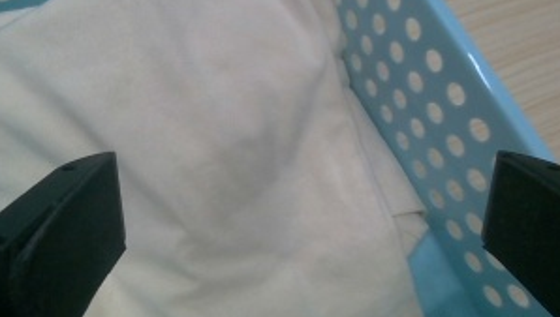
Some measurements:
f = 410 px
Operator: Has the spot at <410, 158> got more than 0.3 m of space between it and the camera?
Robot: no
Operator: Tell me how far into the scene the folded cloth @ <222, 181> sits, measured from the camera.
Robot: Looks like 0.164 m.
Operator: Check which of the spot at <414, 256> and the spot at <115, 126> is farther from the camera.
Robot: The spot at <414, 256>, by depth.
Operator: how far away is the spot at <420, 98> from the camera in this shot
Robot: The depth is 0.171 m.
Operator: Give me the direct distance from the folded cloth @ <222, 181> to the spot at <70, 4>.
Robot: They're about 0.098 m apart.
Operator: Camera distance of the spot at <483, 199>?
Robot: Looks like 0.159 m.
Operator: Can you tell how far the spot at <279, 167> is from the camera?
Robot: Estimated at 0.180 m.
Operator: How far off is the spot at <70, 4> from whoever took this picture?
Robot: Somewhere near 0.165 m.
